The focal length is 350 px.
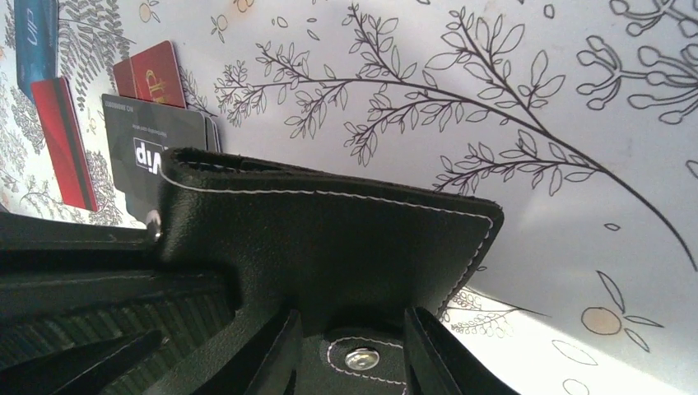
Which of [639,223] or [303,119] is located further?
[303,119]

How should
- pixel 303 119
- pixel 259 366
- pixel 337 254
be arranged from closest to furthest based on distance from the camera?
pixel 259 366, pixel 337 254, pixel 303 119

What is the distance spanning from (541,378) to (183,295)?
101 millimetres

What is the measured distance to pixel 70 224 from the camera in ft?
0.258

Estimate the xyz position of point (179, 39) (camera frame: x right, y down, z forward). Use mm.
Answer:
(-73, -69, 150)

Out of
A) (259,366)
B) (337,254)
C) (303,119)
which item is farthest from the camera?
(303,119)

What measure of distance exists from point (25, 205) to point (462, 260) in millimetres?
384

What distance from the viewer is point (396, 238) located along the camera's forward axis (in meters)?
0.083

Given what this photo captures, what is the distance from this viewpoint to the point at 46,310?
0.060 m

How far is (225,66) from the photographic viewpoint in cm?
13.9

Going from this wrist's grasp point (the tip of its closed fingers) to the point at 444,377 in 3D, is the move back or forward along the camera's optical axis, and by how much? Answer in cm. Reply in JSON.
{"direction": "back", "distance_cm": 3.5}

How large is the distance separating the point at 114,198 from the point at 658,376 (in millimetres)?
262

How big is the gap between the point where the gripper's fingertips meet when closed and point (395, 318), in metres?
0.011

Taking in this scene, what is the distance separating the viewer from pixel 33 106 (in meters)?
0.248

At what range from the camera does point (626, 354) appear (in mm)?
89

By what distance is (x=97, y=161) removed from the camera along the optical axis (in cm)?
21.6

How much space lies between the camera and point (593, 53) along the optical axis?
0.257 ft

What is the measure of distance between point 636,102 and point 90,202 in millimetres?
286

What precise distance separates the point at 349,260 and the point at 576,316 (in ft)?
0.209

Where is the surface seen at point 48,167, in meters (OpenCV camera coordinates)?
(-0.225, -0.025, 0.260)

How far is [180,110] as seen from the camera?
155 millimetres

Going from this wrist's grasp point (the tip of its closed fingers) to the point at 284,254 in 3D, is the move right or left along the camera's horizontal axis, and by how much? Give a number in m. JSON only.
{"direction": "left", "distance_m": 0.017}

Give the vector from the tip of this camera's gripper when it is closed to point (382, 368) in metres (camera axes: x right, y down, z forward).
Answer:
(0.007, 0.014, 0.006)

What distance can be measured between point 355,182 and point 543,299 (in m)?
0.065

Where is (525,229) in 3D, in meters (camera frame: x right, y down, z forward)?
(0.047, 0.008, 0.095)

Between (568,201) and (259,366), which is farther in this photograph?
(568,201)

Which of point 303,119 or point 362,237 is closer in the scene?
point 362,237
